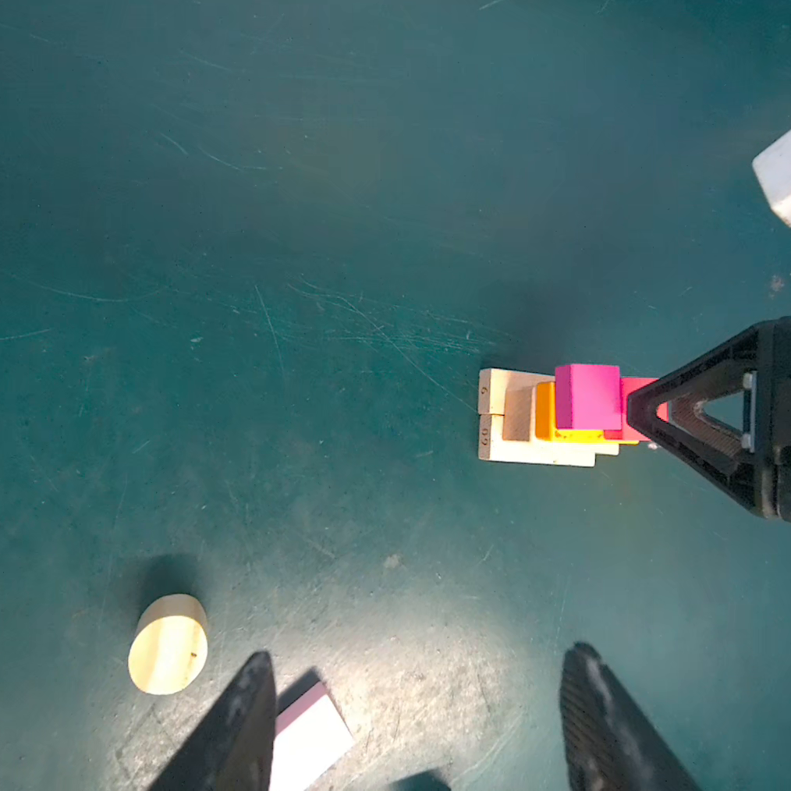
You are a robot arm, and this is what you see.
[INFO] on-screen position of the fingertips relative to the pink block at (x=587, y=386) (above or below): Below
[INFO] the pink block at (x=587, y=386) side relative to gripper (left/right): Right
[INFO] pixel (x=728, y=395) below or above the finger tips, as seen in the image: Above
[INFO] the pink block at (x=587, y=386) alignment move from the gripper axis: Right by 3.4 inches / down by 1.4 inches
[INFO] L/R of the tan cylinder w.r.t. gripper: Left
